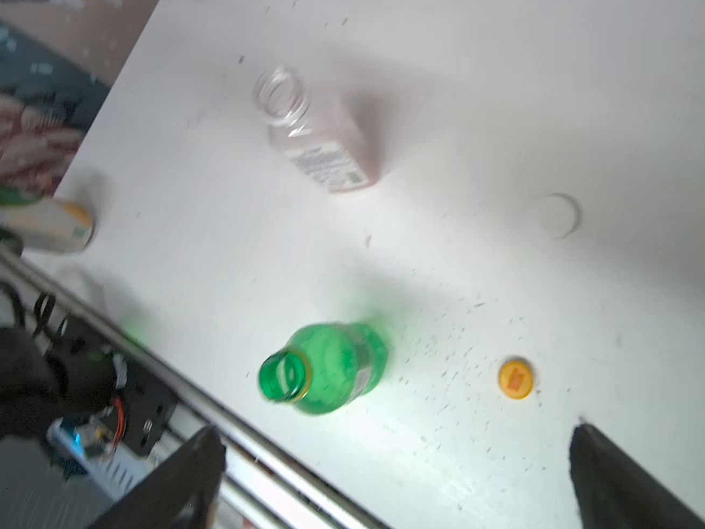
If I'm facing the camera, should I look to my right or left of the small orange-yellow round screw cap @ (516, 374) to find the green bottle @ (330, 364)?
Right
Tap the small orange-yellow round screw cap @ (516, 374) on its right side, camera view. Does the small orange-yellow round screw cap @ (516, 374) end up closer or farther, relative to the green bottle @ (330, 364)?
Closer
